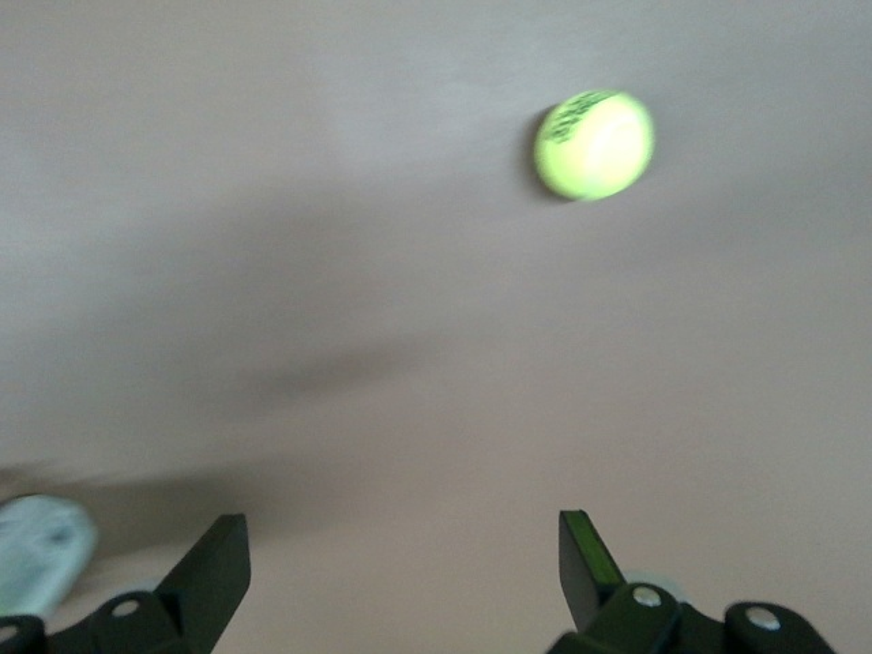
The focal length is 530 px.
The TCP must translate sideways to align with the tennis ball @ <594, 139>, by 11 cm right.
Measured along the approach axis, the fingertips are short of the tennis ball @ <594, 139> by 17 cm.
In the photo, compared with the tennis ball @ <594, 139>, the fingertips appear lower.
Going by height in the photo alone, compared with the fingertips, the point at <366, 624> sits lower.
